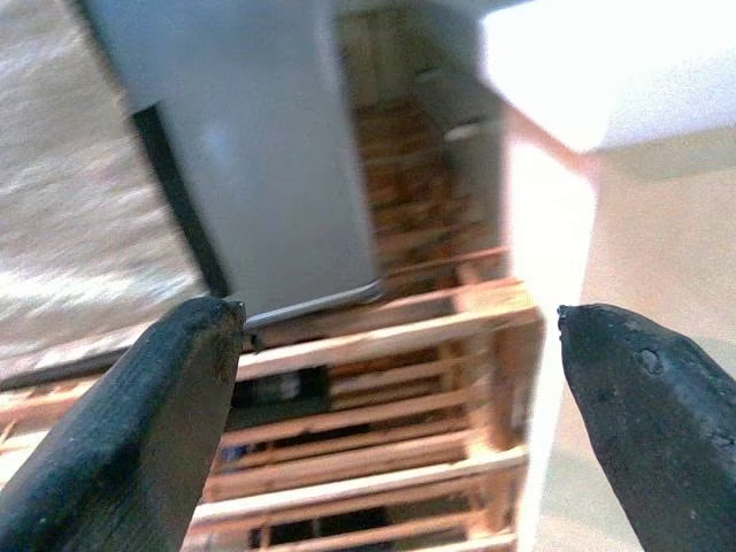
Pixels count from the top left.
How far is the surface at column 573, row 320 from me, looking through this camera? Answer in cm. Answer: 9.4 centimetres.
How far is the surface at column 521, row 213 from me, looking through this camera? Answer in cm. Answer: 32.0 centimetres.
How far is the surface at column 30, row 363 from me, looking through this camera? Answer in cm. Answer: 30.9 centimetres.
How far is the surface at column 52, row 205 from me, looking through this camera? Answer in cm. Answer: 24.6 centimetres.
